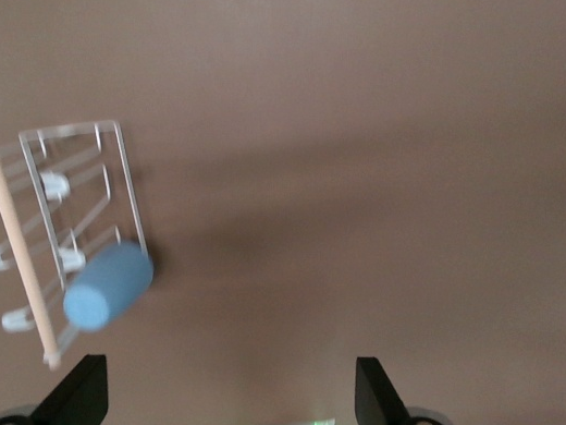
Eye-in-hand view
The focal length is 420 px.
wooden dowel pixel = [15, 247]
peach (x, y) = No peach in view
the light-blue cup at [108, 287] depth (from camera) (cm) = 46.7
distance from the spot at pixel [198, 197] to the spot at pixel [90, 167] (cm) = 14.5
